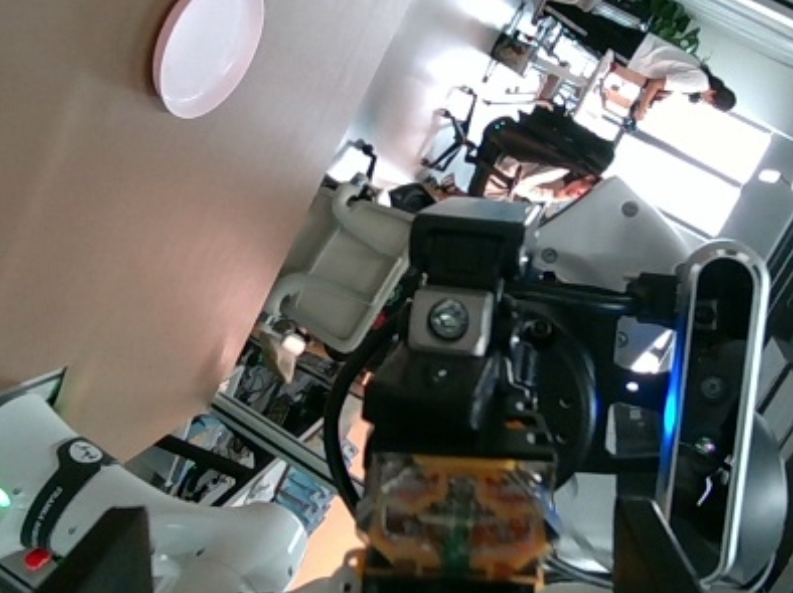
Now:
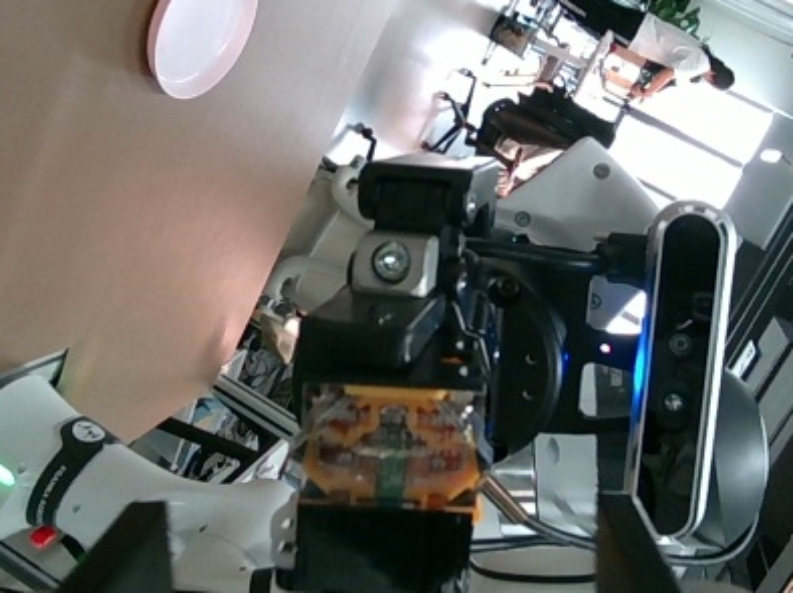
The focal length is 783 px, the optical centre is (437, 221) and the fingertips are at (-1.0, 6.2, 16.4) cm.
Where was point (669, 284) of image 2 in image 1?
[701, 326]
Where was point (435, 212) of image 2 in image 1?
[488, 266]
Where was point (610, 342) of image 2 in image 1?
[638, 381]
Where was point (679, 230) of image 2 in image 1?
[712, 273]
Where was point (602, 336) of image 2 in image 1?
[629, 375]
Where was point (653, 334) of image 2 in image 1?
[685, 377]
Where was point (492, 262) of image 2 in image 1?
[526, 304]
